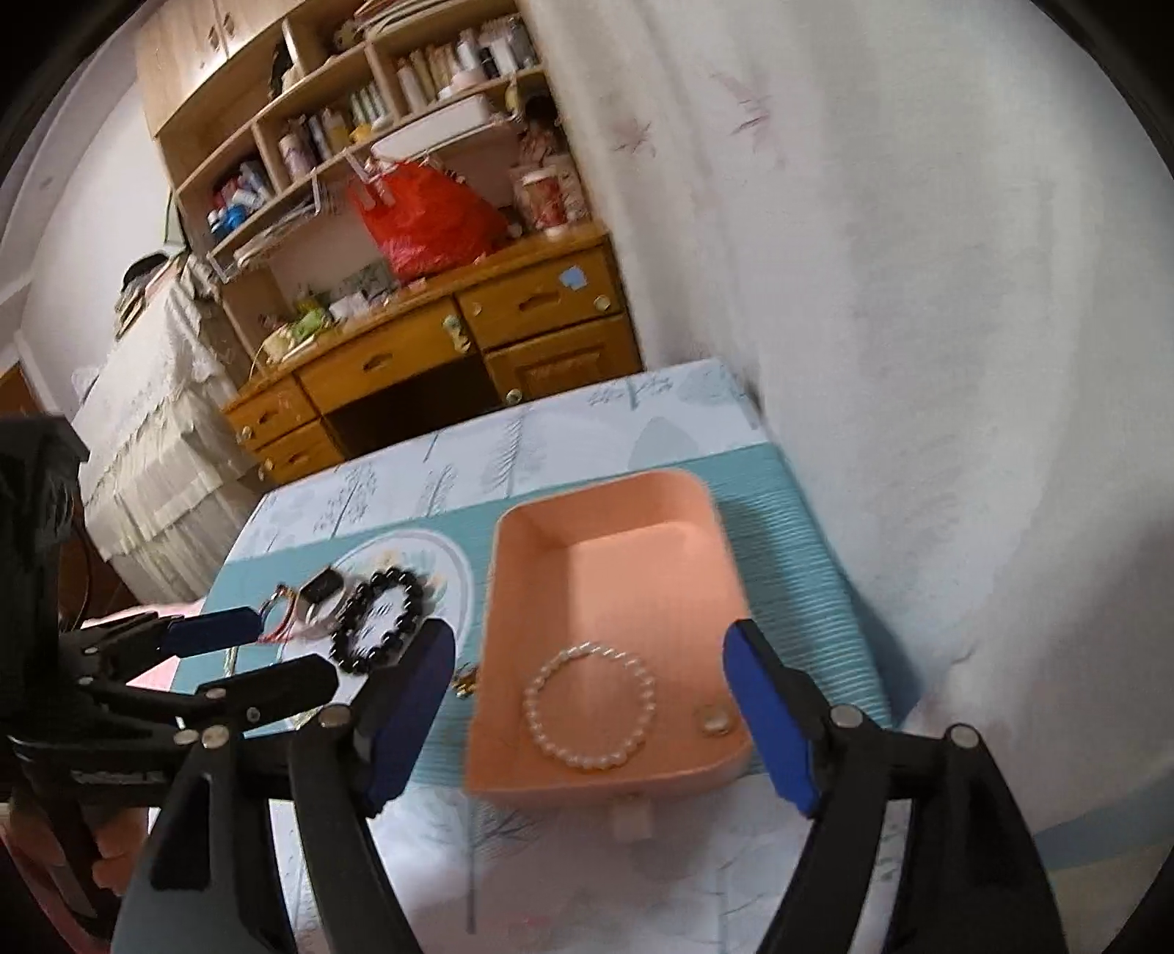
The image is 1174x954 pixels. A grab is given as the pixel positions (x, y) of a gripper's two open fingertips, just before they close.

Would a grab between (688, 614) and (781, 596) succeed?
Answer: Yes

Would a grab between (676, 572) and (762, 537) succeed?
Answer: Yes

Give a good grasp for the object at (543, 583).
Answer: [[480, 611], [556, 611]]

